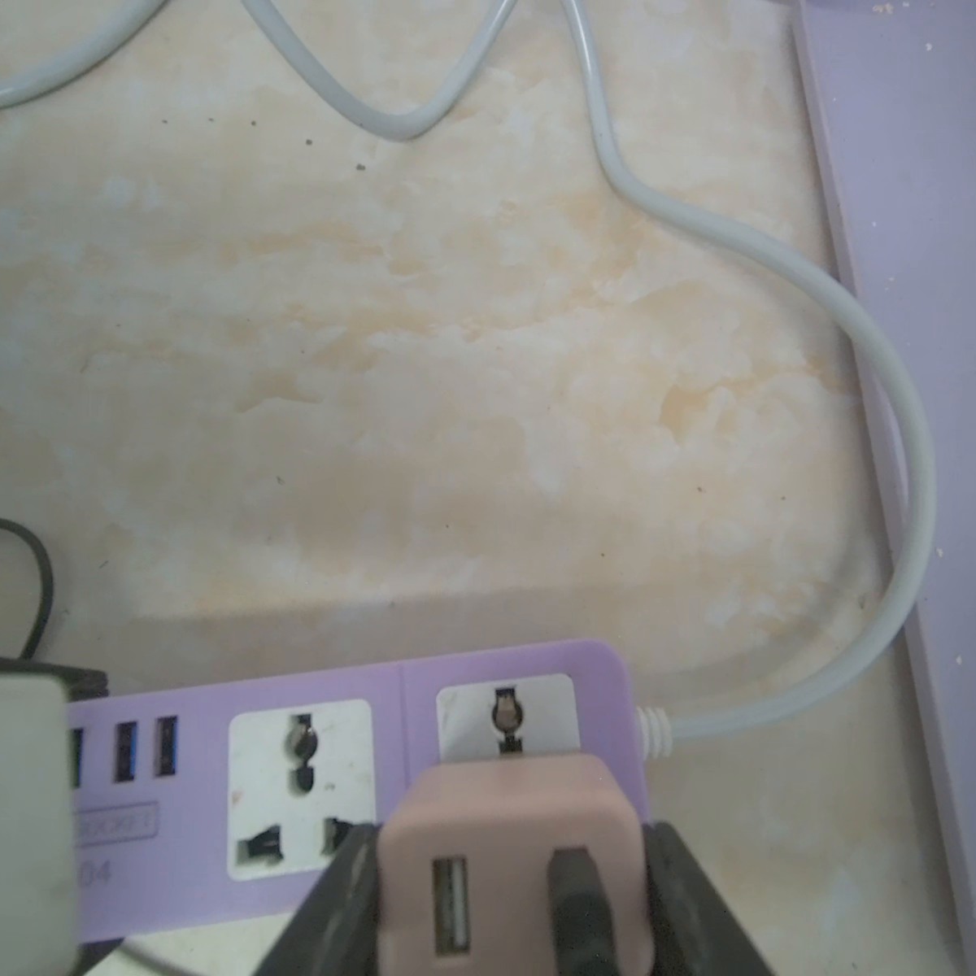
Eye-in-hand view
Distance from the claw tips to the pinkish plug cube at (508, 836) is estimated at 0.7 inches.
